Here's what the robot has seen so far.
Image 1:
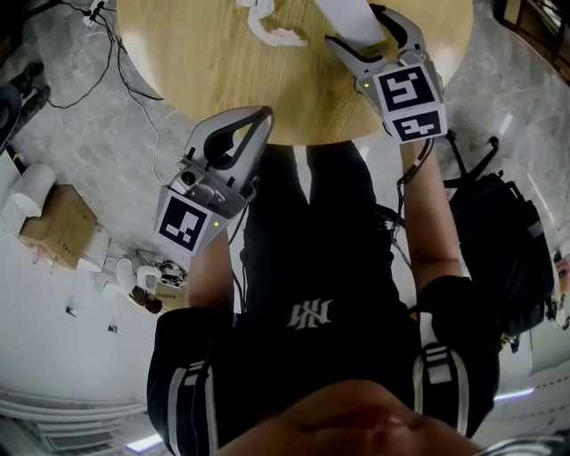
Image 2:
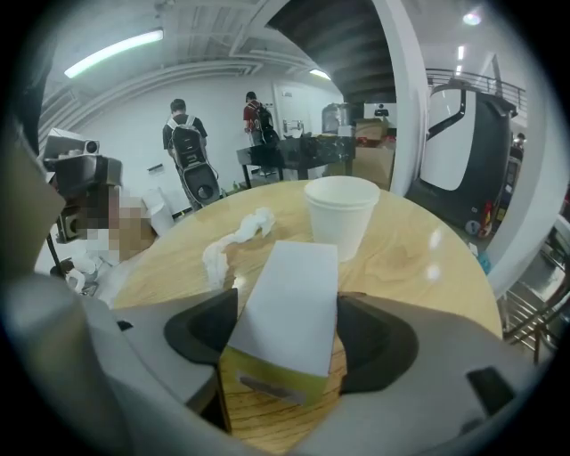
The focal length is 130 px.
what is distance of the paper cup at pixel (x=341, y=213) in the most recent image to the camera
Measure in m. 0.11
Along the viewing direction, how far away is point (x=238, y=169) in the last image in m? 2.69
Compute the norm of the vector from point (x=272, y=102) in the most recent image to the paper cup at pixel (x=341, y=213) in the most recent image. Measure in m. 3.68
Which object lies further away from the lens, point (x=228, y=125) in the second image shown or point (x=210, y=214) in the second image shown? point (x=228, y=125) in the second image shown
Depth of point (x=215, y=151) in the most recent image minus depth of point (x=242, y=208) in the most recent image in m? 1.94
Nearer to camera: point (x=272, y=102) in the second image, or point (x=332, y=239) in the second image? point (x=332, y=239) in the second image
